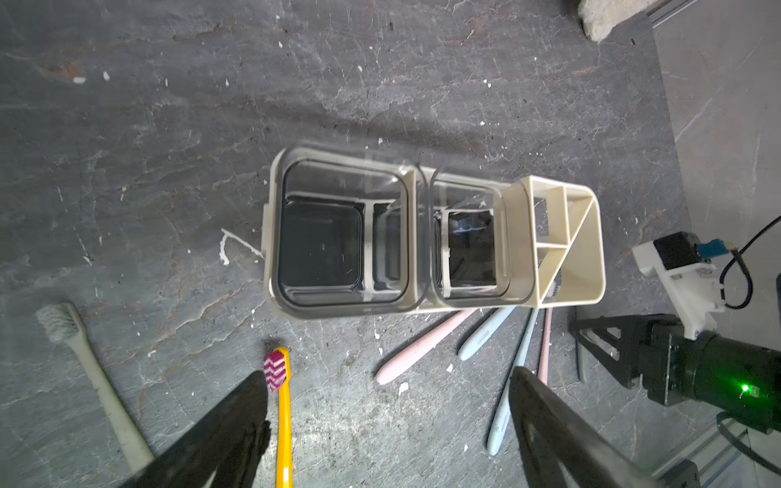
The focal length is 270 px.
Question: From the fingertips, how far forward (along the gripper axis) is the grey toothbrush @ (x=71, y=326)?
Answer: 6.0 cm

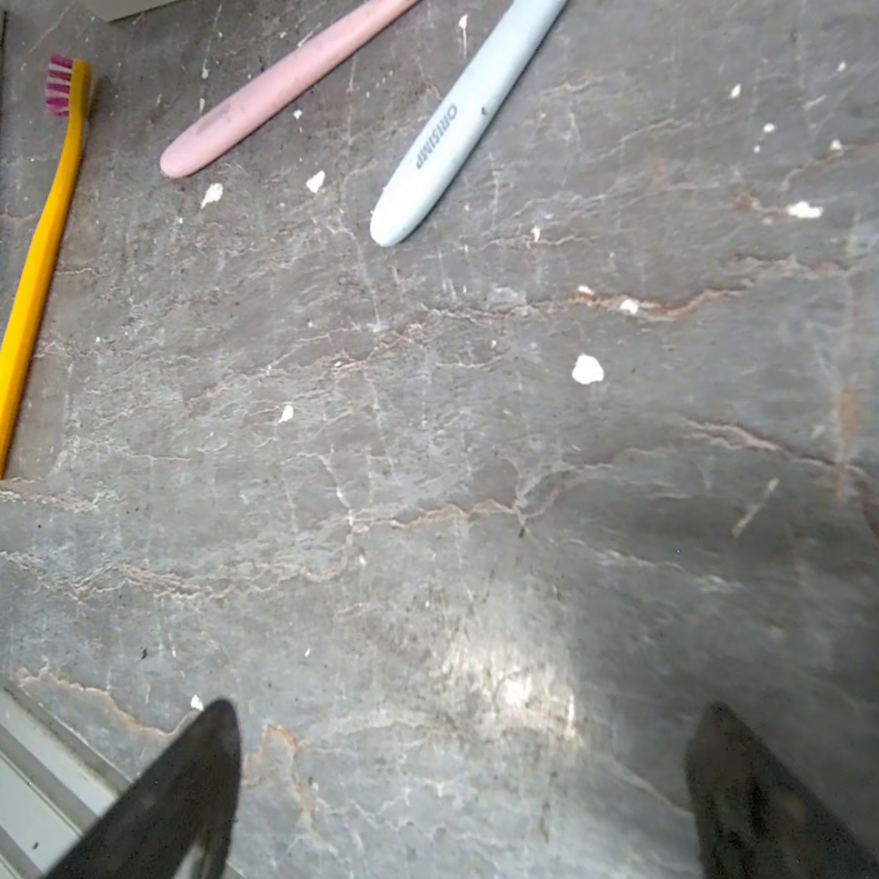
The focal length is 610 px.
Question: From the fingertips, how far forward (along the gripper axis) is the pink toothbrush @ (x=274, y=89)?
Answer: 16.4 cm

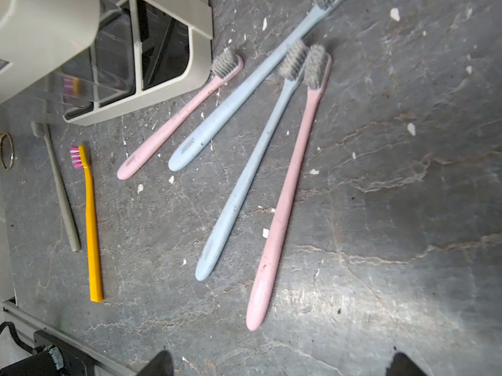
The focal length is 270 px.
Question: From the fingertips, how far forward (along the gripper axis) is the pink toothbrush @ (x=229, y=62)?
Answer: 14.7 cm

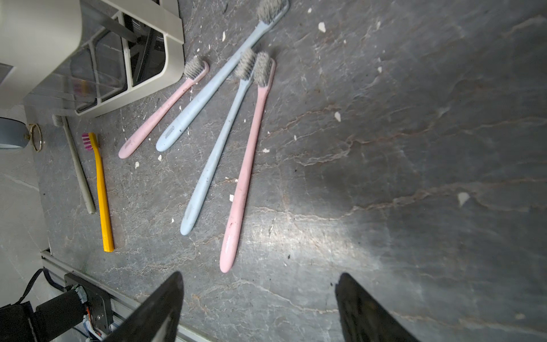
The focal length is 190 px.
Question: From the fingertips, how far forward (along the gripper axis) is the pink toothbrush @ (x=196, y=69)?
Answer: 13.1 cm

